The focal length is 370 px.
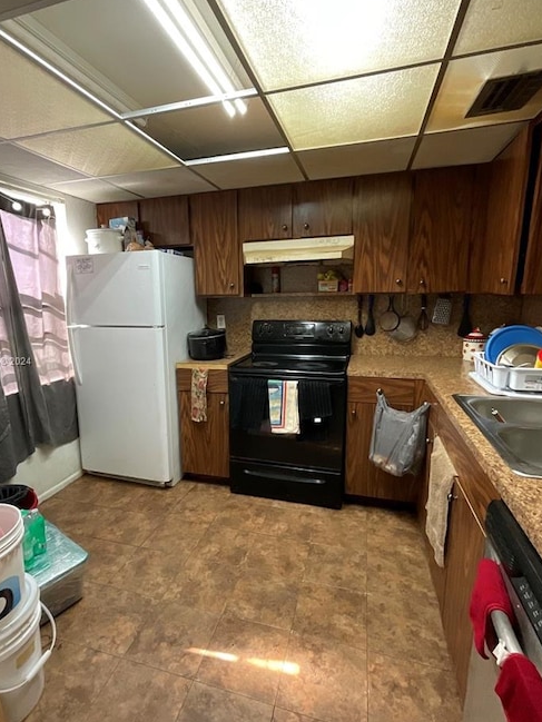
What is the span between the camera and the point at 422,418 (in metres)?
2.13

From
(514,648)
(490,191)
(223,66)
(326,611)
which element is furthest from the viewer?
(490,191)

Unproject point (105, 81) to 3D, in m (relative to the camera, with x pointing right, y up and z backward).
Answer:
(-0.66, 1.10, -1.41)

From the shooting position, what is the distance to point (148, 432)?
8.67ft

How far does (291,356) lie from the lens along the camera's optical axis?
2764mm

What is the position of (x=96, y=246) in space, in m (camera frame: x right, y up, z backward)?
(-1.29, 0.84, -2.62)

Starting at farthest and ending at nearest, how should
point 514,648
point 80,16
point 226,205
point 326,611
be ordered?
point 226,205
point 326,611
point 80,16
point 514,648

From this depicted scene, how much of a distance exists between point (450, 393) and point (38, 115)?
219 centimetres

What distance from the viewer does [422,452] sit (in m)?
2.19

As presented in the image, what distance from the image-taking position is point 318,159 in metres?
2.16

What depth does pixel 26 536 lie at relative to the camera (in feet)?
5.18

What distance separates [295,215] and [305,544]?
214cm

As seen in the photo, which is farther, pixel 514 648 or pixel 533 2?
pixel 533 2

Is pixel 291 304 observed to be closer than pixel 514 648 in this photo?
No

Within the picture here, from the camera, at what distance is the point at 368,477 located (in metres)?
2.50

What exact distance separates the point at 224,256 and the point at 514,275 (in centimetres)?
182

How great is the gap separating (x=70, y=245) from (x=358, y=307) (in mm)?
2255

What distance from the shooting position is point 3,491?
5.77 ft

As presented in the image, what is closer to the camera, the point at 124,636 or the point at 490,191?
the point at 124,636

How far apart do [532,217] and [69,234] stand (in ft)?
9.40

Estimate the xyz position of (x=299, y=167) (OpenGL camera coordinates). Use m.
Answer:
(0.16, 1.18, -2.28)

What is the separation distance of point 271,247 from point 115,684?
2.49 meters

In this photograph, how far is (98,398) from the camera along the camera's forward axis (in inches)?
106
